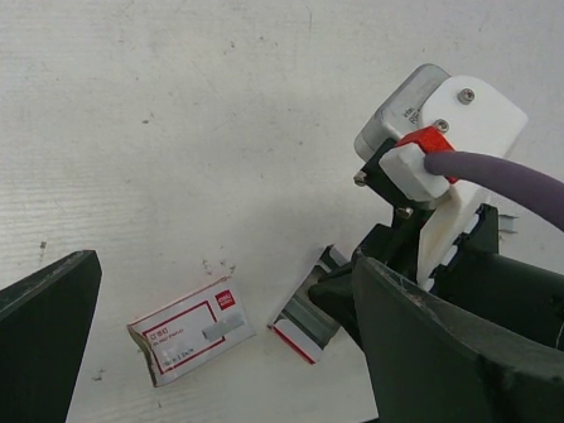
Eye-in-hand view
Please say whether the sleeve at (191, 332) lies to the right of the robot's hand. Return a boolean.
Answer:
false
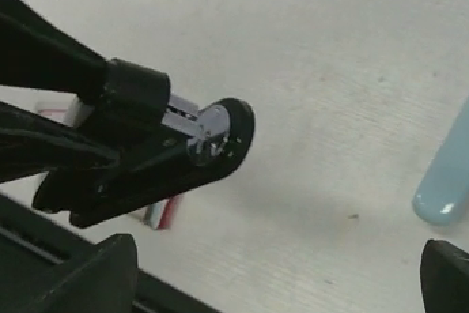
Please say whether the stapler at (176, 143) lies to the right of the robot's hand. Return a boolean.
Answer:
false
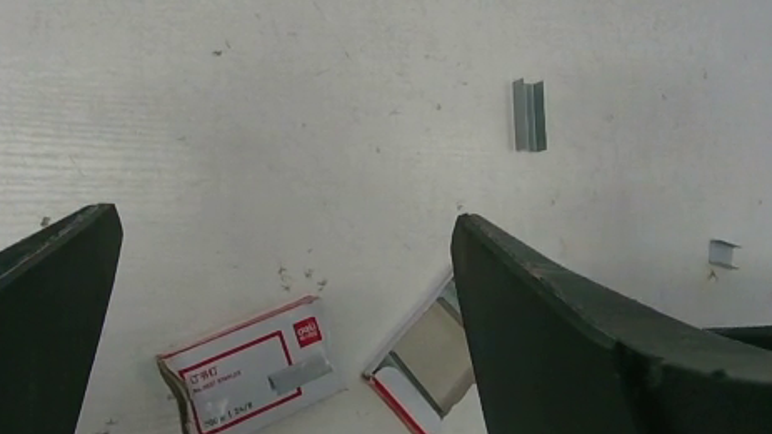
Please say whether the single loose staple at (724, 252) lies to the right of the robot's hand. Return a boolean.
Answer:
true
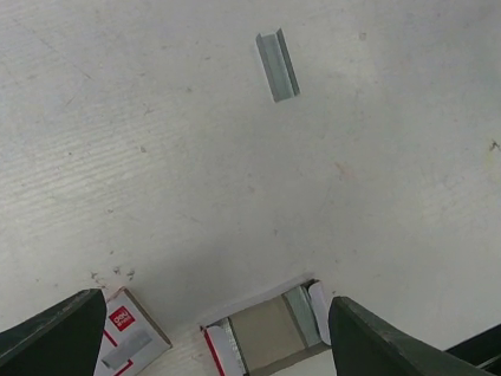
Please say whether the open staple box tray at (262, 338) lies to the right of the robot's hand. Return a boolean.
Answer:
true
